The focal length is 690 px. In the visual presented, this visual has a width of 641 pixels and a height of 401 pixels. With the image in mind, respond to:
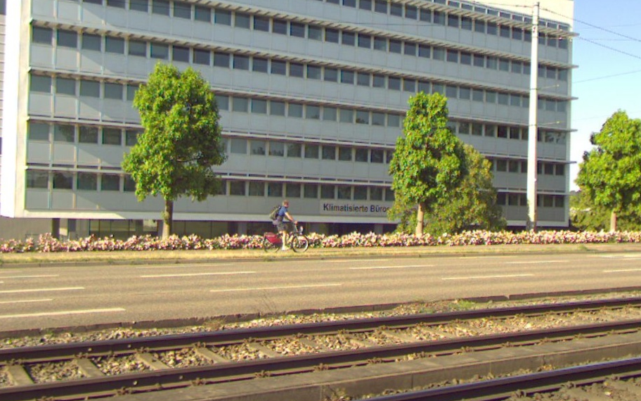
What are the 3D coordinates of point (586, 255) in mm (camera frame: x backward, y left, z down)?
(-24612, -9140, 1793)

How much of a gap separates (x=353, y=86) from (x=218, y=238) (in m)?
40.1

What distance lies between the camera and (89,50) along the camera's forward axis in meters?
51.3

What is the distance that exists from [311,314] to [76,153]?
4551cm

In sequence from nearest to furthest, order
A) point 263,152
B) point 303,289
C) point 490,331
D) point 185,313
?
1. point 490,331
2. point 185,313
3. point 303,289
4. point 263,152

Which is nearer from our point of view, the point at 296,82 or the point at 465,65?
the point at 296,82

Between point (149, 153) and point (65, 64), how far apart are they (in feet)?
94.2

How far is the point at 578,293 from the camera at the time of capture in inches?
514

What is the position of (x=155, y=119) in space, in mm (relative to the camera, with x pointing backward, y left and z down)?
(-25779, 6256, -2955)

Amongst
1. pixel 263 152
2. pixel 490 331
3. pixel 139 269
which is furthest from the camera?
pixel 263 152

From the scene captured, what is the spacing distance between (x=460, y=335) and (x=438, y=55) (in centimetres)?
6453

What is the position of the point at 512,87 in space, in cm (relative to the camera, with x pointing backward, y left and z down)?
(-7498, -2024, -1153)

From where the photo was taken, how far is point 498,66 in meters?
74.3

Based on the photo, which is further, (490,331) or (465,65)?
(465,65)

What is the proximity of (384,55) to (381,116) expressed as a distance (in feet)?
18.1

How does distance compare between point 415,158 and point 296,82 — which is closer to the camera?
point 415,158

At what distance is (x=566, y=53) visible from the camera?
80089 mm

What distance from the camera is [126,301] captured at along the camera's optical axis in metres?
11.1

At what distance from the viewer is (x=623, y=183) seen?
37549mm

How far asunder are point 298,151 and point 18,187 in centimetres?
2367

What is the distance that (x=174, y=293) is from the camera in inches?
473

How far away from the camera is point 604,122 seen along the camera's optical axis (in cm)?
3917

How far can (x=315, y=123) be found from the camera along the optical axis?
62153 millimetres
